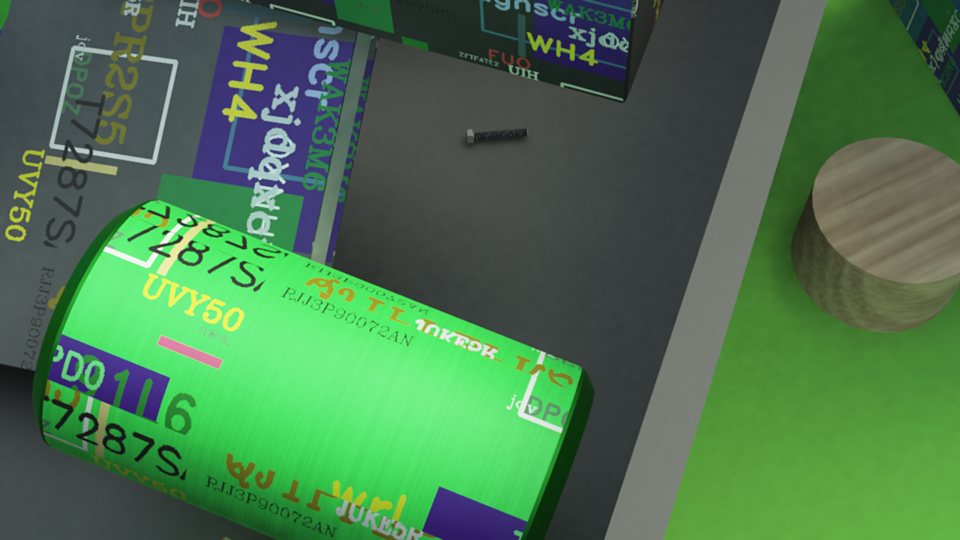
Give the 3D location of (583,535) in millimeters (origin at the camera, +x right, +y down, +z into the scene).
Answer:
(31, 79, 398)

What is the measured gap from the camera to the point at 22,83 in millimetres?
395

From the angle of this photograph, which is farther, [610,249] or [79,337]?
[610,249]

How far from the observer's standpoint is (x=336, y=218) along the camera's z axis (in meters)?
0.386

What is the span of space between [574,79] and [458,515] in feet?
0.391

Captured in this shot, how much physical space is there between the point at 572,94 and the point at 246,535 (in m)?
0.195

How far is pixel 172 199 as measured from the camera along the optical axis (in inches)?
14.91

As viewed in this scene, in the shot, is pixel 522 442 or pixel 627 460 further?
pixel 627 460

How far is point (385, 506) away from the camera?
0.980 ft

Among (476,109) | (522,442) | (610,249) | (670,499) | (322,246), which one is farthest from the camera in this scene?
(476,109)

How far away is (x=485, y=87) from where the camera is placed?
1.589 feet

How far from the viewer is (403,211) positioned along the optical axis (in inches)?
17.96

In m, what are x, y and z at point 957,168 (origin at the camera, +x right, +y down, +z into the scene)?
(0.154, -0.033, 0.434)

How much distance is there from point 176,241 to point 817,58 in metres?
0.278

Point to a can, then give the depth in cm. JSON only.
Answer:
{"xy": [299, 392], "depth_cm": 29.9}

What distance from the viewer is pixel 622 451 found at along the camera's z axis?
1.352 feet

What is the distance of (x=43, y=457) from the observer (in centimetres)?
40.8

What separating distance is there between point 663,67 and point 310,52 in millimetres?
163
